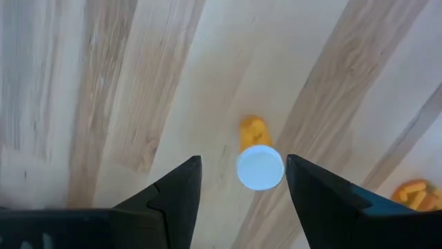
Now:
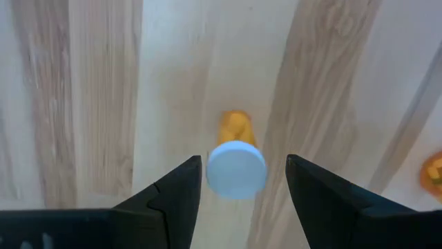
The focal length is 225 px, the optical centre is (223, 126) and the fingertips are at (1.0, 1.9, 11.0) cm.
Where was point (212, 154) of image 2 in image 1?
[244, 152]
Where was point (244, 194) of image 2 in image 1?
[264, 186]
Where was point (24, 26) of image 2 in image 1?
[92, 14]
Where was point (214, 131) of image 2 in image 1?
[235, 131]
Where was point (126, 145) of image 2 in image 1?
[155, 128]
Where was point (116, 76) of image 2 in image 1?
[162, 69]
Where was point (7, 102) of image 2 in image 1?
[59, 73]
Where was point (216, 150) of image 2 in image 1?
[248, 150]
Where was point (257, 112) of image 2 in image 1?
[273, 121]
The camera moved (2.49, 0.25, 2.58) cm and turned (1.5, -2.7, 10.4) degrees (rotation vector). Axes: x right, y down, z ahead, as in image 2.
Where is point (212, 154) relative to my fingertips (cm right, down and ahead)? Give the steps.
Same point in image 1: (244, 152)
Lens distortion: small
With the camera's turn undone = (244, 152) rotated by (-1.5, 2.7, -10.4) degrees = (260, 153)
Parallax in x = 260 - 212 = 48 px
Pixels from centre = 260 - 223 = 37 px
Depth = (focal length * move right - pixels from centre * move ahead) / parallax = (225 * 2.49 - 37 * 2.58) / 48 = (560.25 - 95.46) / 48 = 464.79 / 48 = 9.7 cm
Right of the camera = (x - centre x) * depth / focal length = (212 - 223) * 9.7 / 225 = -0.5 cm
Down from the camera = (y - centre y) * depth / focal length = (154 - 126) * 9.7 / 225 = 1.2 cm
Offset = (right, down, depth) - fingertips = (-0.5, 1.2, 9.7) - (1.0, 1.9, 11.0) = (-1.5, -0.7, -1.3) cm
Would closing now pinch that exact spot? maybe
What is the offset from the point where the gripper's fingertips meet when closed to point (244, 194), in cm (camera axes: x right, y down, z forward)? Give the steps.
Same point in image 1: (264, 186)
Lens distortion: small
With the camera's turn undone = (264, 186) rotated by (-1.5, 2.7, -10.4) degrees = (286, 183)
Parallax in x = 286 - 244 = 42 px
Pixels from centre = 286 - 223 = 63 px
Depth = (focal length * move right - pixels from centre * move ahead) / parallax = (225 * 2.49 - 63 * 2.58) / 42 = (560.25 - 162.54) / 42 = 397.71 / 42 = 9.5 cm
Right of the camera = (x - centre x) * depth / focal length = (244 - 223) * 9.5 / 225 = 0.9 cm
Down from the camera = (y - centre y) * depth / focal length = (194 - 126) * 9.5 / 225 = 2.9 cm
Offset = (right, down, depth) - fingertips = (0.9, 2.9, 9.5) - (1.0, 1.9, 11.0) = (-0.1, 1.0, -1.5) cm
Would closing now pinch that exact spot? yes
